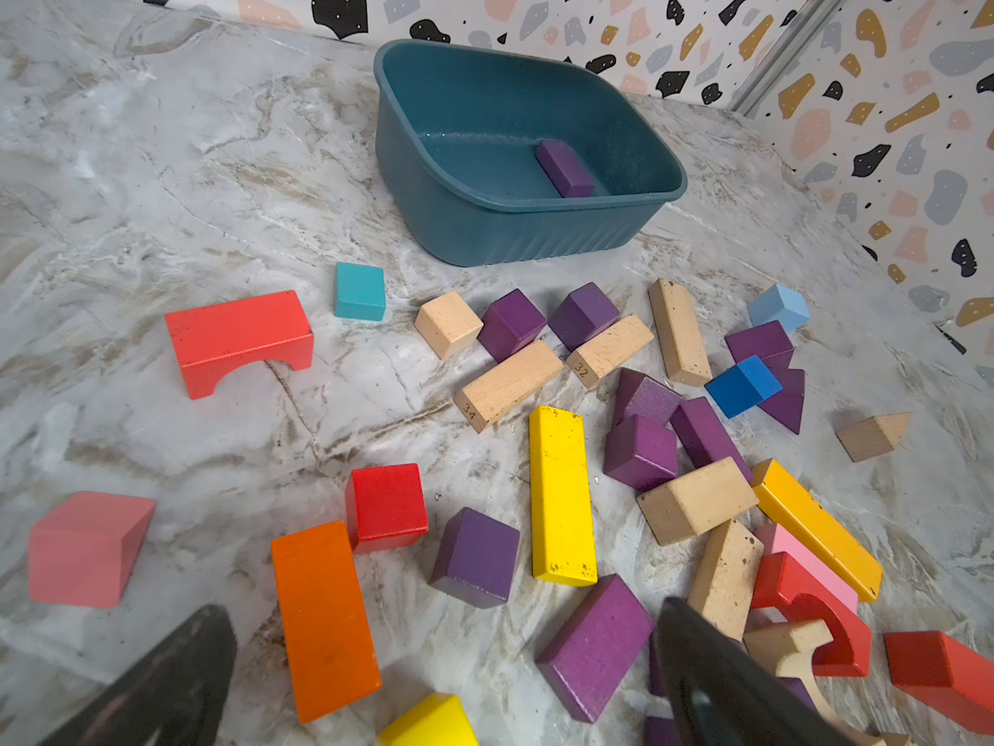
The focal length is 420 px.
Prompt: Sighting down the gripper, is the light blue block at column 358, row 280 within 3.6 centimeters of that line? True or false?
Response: false

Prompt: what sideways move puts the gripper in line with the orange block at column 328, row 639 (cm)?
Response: 4.2 centimeters to the left

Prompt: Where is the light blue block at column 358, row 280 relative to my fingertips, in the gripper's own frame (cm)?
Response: 5.2 centimeters to the left, 2.3 centimeters up, 18.3 centimeters forward

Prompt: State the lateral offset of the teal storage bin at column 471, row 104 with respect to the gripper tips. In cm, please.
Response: 2.1 centimeters to the right

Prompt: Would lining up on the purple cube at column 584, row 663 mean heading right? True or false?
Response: true

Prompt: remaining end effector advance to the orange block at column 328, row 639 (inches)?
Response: 1.3 inches

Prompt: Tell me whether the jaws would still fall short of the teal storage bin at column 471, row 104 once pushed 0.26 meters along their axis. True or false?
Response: true

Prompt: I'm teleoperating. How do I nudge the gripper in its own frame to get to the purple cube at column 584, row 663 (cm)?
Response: 6.1 centimeters to the right, 10.4 centimeters down, 5.3 centimeters forward

